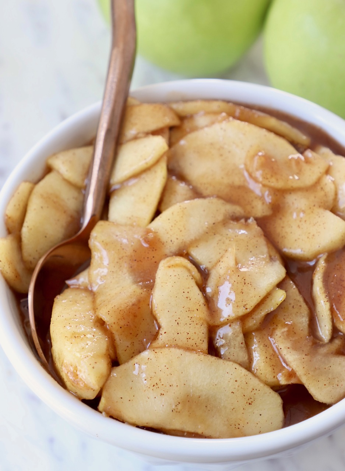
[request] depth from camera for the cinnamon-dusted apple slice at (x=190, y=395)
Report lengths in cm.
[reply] 27.9 cm from the camera.
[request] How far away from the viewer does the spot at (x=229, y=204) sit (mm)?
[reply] Estimated at 327 mm.
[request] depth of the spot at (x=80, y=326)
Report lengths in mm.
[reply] 291 mm, roughly.
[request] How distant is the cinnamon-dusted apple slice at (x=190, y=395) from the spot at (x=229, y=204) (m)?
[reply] Around 0.083 m.
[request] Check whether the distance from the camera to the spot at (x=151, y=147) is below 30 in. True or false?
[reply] true
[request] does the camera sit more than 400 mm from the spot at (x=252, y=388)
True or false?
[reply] false
